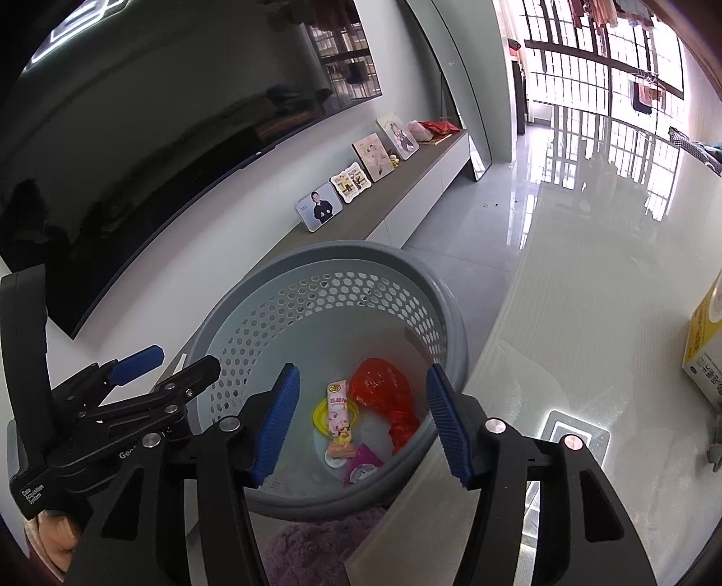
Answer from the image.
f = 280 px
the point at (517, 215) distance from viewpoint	1340 mm.
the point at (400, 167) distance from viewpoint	1125 mm.
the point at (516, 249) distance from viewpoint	1186 mm.
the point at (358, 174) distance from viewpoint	1008 mm.
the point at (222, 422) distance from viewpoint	75 mm.
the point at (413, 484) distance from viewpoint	112 mm.
